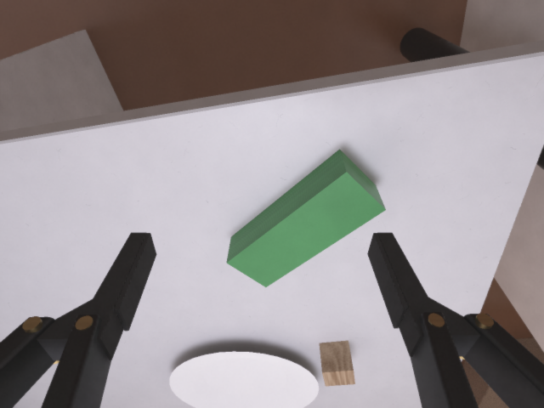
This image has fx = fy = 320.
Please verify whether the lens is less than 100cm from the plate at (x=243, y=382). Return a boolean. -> true
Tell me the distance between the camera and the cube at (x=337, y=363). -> 43.8cm
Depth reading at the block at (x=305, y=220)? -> 27.6cm
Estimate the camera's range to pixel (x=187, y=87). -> 109.8cm
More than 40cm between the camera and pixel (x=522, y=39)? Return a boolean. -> true
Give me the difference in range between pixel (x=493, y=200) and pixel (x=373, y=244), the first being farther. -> 17.2cm
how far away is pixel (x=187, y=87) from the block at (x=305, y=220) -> 97.4cm
